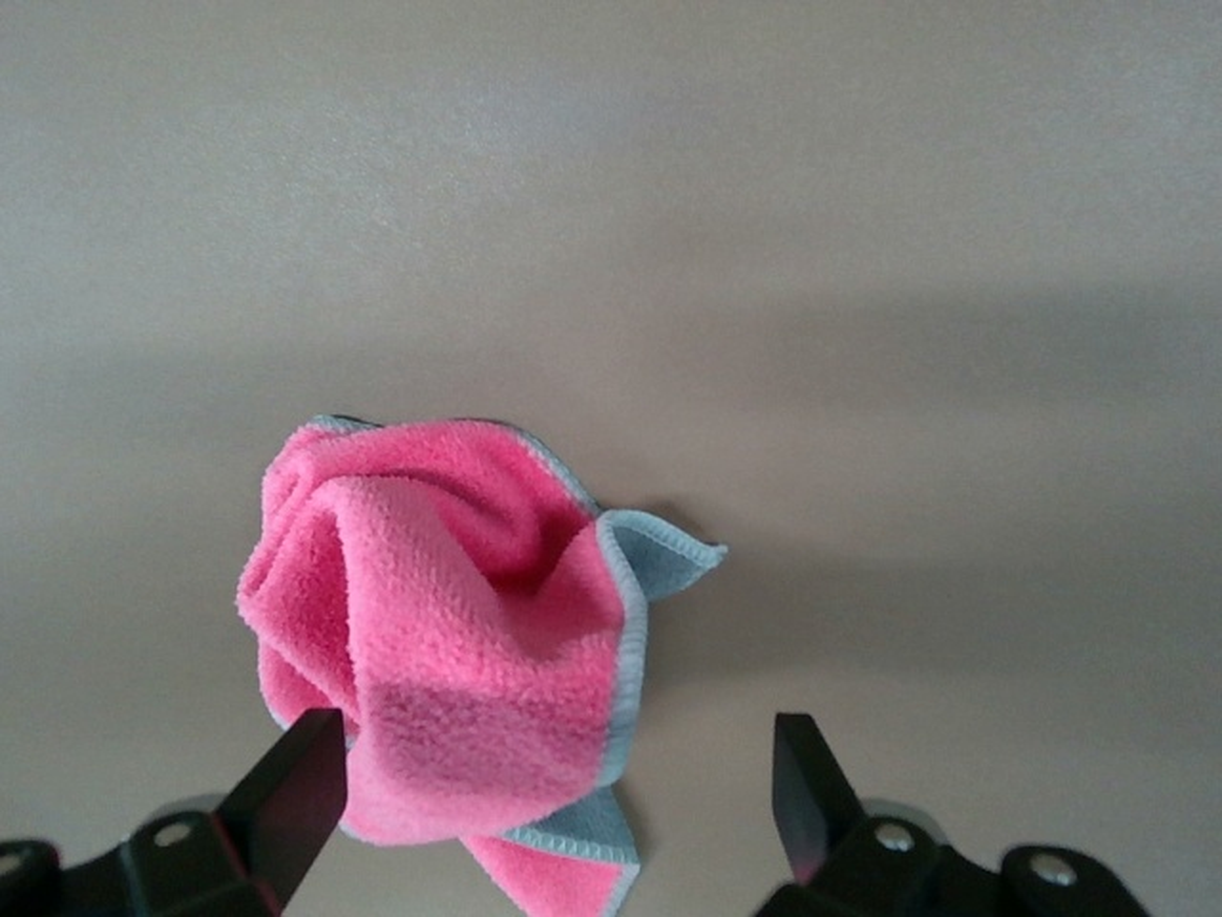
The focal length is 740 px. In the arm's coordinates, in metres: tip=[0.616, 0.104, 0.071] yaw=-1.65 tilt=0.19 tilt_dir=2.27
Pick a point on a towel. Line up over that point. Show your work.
Towel: pixel (440, 591)
Going straight down, the gripper lands at: (567, 730)
Error right in the image ≈ -0.028 m
Error up in the image ≈ 0.032 m
Image right, in the arm's axes = (cos(yaw), sin(yaw)) = (cos(-1.65), sin(-1.65)) = (-0.079, -0.997)
Image up, in the arm's axes = (-sin(yaw), cos(yaw)) = (0.997, -0.079)
Move = error right × image right + error up × image up = -0.028 × (-0.079, -0.997) + 0.032 × (0.997, -0.079) = (0.034, 0.025) m
Target = tip + move = (0.616, 0.104) + (0.034, 0.025) = (0.650, 0.129) m
Distance to move = √(0.034² + 0.025²) = 0.042 m
Lined up before the move (within 0.02 m)? 0.042 ≥ 0.02, so no
